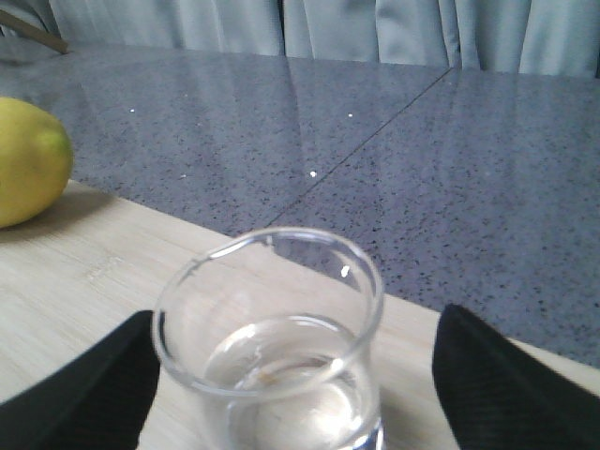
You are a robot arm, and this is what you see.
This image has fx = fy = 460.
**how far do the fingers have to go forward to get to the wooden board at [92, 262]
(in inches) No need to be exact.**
4

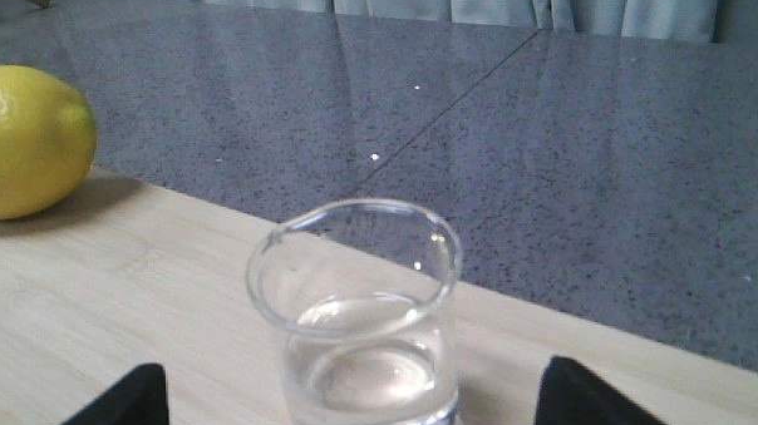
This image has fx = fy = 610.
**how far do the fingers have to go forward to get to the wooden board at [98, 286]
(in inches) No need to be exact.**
5

